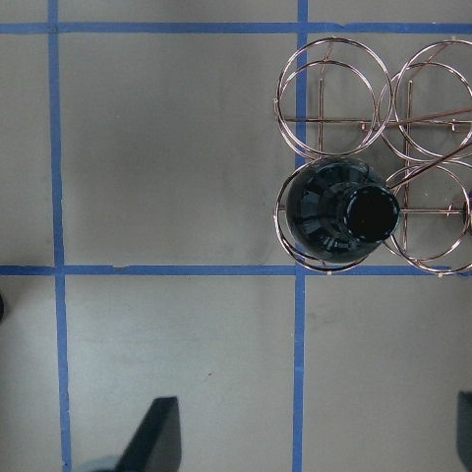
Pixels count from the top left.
- gripper-frame offset to the bottle @ (341, 206), in cm?
- right 1.5cm, then up 6.8cm, then forward 5.4cm
